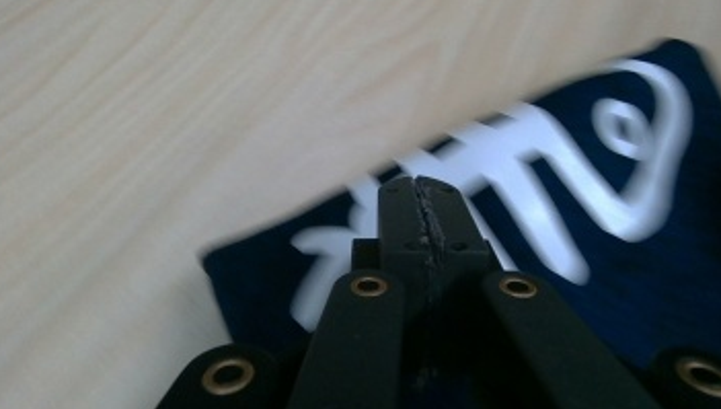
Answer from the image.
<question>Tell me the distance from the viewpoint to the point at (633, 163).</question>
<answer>20.1 centimetres</answer>
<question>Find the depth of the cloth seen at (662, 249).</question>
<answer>19.0 centimetres</answer>
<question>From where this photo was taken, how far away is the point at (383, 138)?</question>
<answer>20.0 centimetres</answer>
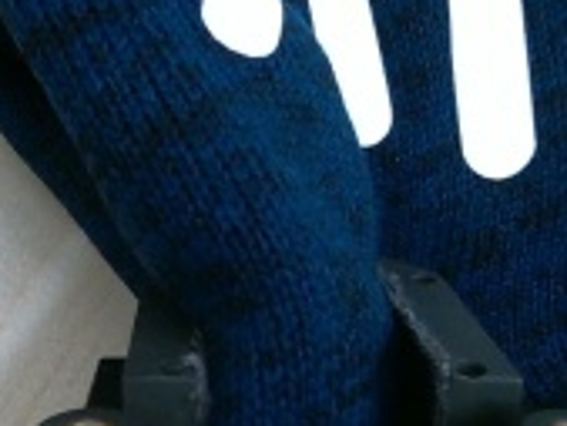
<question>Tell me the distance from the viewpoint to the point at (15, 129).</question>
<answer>10.2 centimetres</answer>
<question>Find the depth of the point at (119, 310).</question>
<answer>11.4 centimetres</answer>
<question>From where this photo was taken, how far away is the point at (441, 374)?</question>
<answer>7.6 centimetres</answer>
